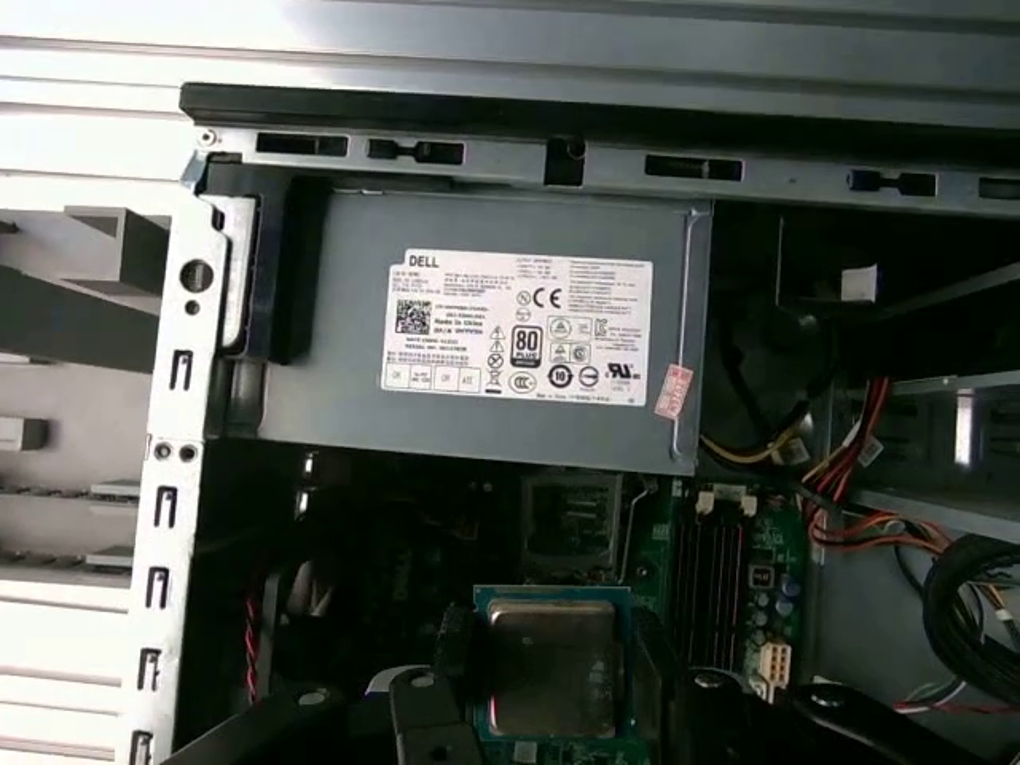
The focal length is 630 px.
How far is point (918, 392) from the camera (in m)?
0.26
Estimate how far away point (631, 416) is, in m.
0.18
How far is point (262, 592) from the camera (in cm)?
18.6
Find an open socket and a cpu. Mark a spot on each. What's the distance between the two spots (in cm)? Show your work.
Open socket: at (571, 518), depth ~ 32.1 cm
Cpu: at (550, 660), depth ~ 14.5 cm
Offset across the image ~ 2.2 cm
Depth offset = 32.1 - 14.5 = 17.6 cm
Distance = sqrt(offset across the image**2 + depth offset**2) = sqrt(2.2**2 + 17.6**2) = 17.7 cm
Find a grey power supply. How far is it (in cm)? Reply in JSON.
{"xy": [478, 317], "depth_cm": 18.6}
